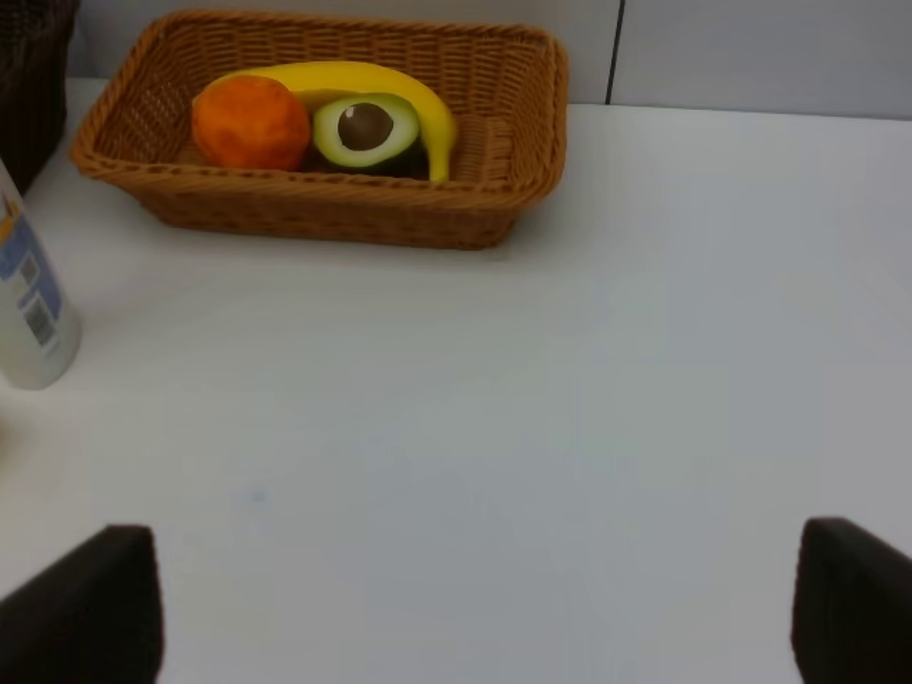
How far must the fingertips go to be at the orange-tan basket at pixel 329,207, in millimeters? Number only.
427
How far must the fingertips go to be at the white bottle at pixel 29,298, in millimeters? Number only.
403
